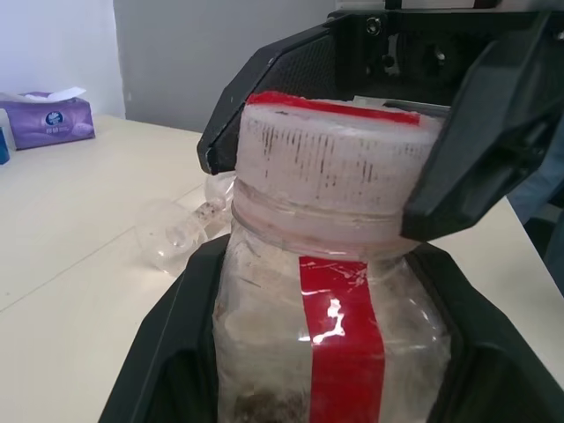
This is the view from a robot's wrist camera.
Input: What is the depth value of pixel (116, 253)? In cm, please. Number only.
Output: 30.6
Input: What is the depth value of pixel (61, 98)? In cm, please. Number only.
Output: 55.5
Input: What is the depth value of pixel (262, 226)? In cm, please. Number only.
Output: 6.5
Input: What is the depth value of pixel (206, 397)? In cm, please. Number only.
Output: 6.1
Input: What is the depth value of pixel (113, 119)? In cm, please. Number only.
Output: 75.3
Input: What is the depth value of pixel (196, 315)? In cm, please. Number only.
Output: 6.3
